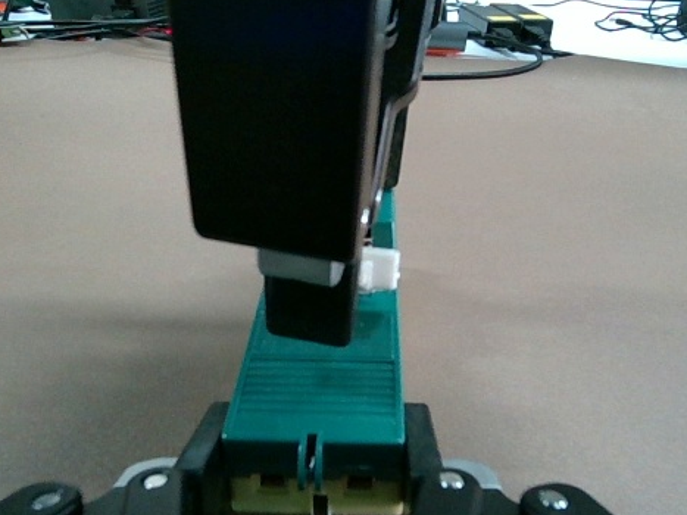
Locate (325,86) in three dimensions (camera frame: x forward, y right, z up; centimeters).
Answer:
(8.7, -0.3, 2.6)

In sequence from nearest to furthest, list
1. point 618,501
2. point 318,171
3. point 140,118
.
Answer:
point 318,171
point 618,501
point 140,118

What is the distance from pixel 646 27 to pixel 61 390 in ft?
2.847

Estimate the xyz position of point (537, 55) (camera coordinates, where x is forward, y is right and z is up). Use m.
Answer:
(0.594, 0.207, 0.216)

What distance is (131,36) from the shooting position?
2.102 feet

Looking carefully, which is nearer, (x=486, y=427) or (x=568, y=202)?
(x=486, y=427)

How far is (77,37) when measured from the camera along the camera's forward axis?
0.633 m

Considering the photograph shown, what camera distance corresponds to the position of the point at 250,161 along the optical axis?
0.097 m

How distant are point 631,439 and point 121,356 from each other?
0.546 ft

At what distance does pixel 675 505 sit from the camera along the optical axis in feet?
0.485

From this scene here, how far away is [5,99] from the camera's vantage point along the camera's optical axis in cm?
44.7

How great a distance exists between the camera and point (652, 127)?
40.6 cm

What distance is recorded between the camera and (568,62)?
573mm

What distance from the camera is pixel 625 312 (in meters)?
0.218

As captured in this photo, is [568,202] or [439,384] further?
[568,202]

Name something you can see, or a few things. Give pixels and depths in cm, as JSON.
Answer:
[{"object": "green block", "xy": [315, 378], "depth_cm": 14.7}]

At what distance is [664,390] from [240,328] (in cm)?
14.7

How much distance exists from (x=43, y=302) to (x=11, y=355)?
0.030m
